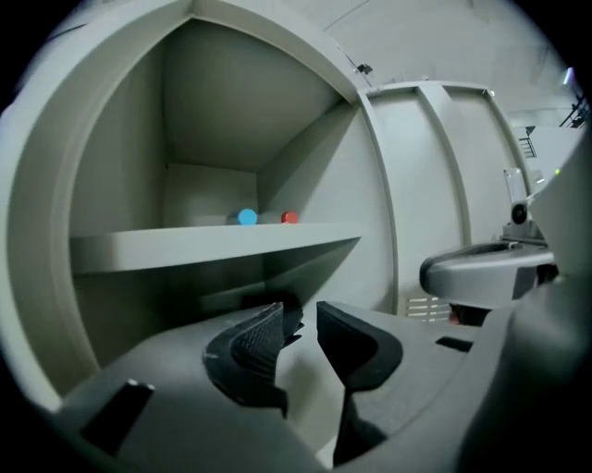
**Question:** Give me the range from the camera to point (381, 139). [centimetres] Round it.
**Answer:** 15

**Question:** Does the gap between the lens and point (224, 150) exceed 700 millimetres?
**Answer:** No

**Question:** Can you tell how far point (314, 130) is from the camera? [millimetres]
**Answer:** 255

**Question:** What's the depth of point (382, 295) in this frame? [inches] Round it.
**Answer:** 7

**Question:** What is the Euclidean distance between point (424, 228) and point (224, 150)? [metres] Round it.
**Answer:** 0.44

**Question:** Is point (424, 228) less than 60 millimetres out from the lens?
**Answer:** No

